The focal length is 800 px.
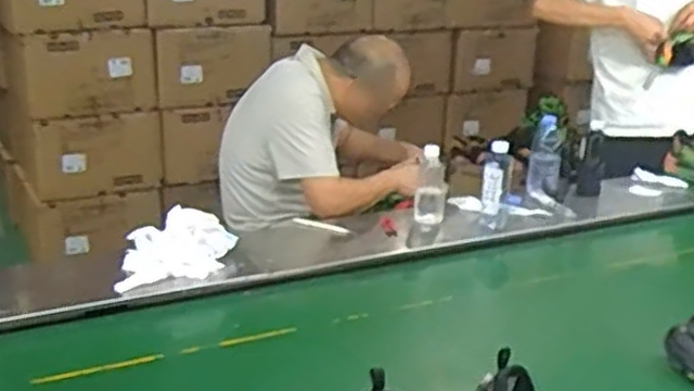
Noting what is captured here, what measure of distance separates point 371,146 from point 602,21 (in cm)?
69.0

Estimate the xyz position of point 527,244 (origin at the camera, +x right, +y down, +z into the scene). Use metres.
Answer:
(0.364, 0.100, 1.658)

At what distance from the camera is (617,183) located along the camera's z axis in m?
1.96

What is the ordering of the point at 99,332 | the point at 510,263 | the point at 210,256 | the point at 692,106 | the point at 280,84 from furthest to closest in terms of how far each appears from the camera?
the point at 692,106 > the point at 280,84 > the point at 510,263 > the point at 210,256 > the point at 99,332

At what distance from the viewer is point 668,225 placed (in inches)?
72.33

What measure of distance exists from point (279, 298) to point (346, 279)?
14.5cm

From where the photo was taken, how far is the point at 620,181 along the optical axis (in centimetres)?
197.1

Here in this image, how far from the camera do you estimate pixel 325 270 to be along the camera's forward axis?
1481mm

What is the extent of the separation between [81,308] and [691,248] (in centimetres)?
125.1

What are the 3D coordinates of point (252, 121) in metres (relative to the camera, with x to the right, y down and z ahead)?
(-0.217, -0.170, 1.812)

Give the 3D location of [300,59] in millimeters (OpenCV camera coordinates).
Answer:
(-111, -324, 1898)

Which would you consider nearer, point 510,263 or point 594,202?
point 510,263

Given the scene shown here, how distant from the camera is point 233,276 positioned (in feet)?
4.67

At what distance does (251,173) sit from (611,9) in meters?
1.04

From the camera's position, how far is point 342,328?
127.4 cm

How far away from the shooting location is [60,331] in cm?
120.2

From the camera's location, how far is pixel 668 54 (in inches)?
82.57

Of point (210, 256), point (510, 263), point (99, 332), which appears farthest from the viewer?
point (510, 263)

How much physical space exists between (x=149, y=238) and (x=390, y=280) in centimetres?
44.6

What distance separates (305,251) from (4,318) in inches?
26.73

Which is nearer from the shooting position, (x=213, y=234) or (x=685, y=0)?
(x=213, y=234)

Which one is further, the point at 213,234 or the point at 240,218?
the point at 240,218

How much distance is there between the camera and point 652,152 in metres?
2.12
